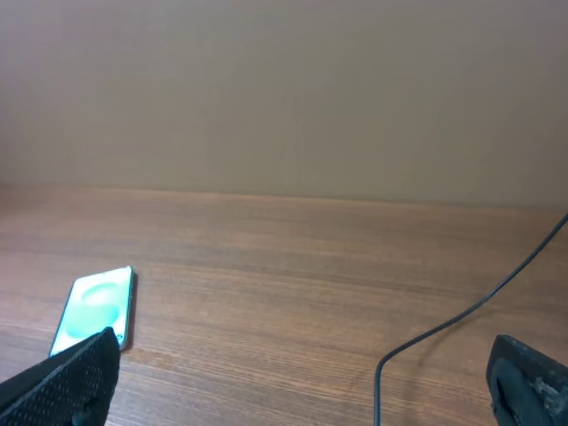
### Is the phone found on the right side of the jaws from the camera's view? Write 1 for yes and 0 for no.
0

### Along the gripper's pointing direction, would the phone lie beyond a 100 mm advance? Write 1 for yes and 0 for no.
1

